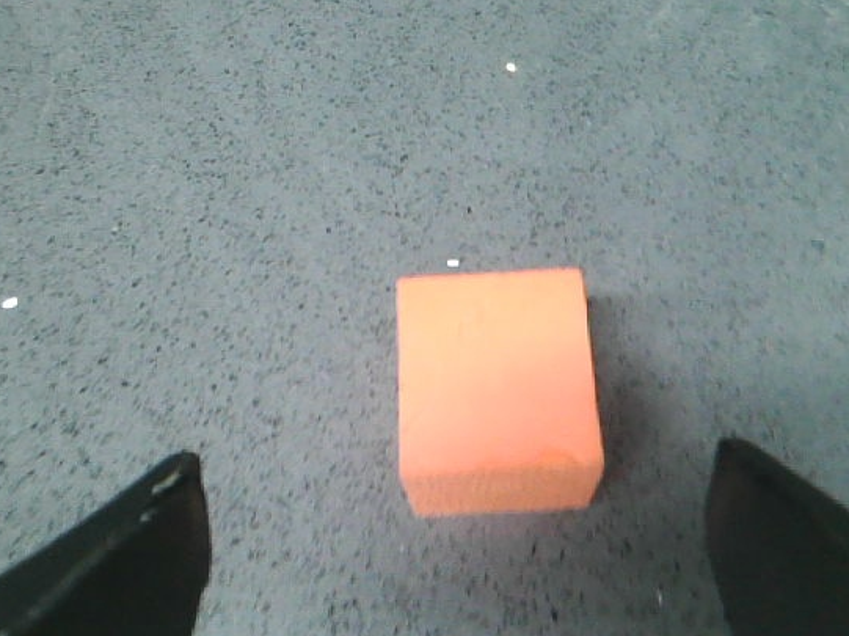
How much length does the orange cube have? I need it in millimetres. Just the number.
83
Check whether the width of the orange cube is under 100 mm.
yes
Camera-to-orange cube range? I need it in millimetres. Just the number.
229
